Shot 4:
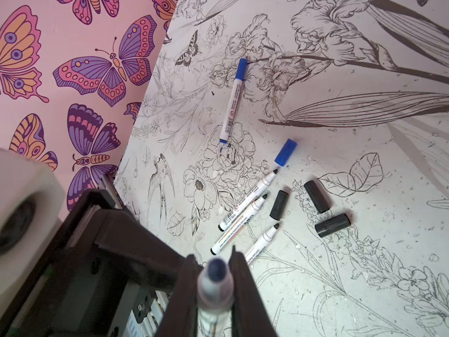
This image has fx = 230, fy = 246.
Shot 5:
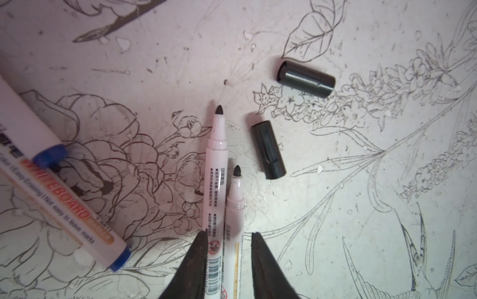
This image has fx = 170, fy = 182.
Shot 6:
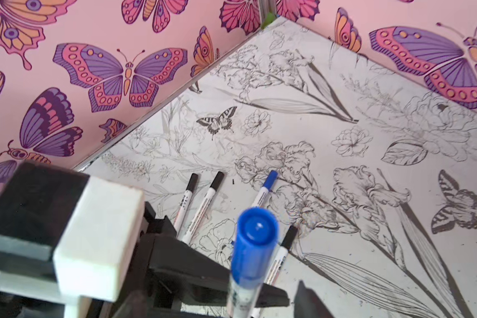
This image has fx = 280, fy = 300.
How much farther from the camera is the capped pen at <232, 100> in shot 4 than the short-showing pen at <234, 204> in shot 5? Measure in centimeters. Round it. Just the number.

28

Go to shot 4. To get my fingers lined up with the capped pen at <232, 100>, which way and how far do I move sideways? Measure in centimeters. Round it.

right by 4

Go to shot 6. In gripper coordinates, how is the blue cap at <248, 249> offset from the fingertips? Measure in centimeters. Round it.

right by 1; up by 2; forward by 0

